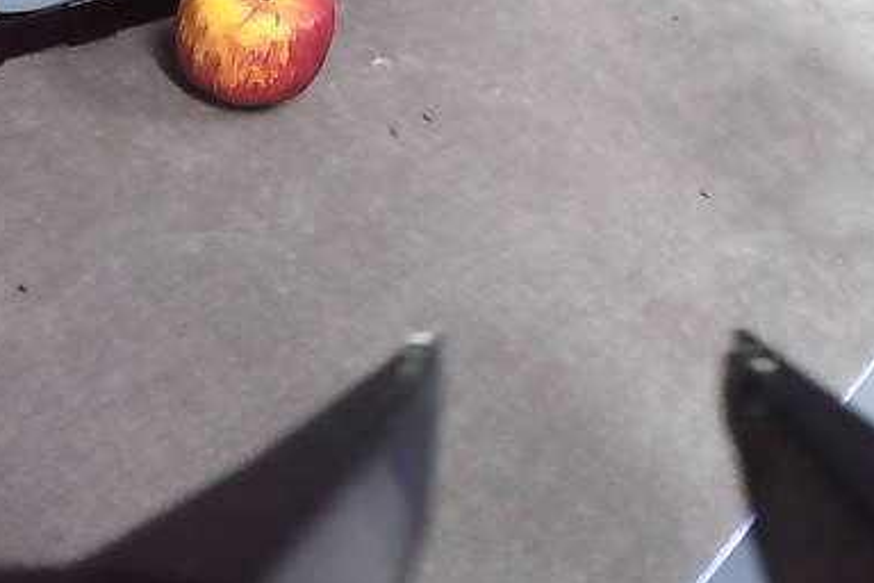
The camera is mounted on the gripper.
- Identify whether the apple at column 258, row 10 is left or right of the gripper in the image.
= left
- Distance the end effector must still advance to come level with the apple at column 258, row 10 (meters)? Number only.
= 0.350
